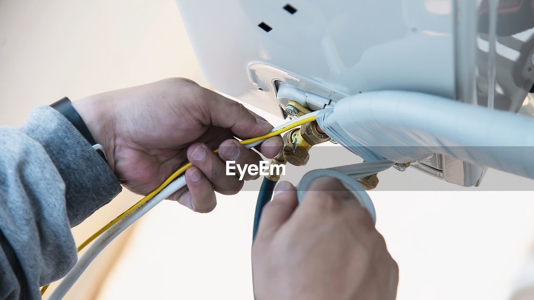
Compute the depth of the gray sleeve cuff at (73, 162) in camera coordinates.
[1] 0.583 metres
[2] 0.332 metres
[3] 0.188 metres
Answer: 1
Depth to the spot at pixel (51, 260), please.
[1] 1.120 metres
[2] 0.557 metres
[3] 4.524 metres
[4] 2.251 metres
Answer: 2
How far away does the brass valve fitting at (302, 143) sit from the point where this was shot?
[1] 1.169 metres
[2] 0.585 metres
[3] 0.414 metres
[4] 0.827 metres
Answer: 2
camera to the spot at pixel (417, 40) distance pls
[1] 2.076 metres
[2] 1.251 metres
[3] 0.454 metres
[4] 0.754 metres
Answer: 3
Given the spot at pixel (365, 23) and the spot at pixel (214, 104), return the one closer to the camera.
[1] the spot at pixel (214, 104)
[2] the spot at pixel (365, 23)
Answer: 2
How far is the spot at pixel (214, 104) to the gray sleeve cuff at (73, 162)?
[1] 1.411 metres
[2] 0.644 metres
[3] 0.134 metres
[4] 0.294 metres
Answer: 3
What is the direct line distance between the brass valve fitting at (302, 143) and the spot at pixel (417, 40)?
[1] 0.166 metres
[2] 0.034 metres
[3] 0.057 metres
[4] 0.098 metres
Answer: 1
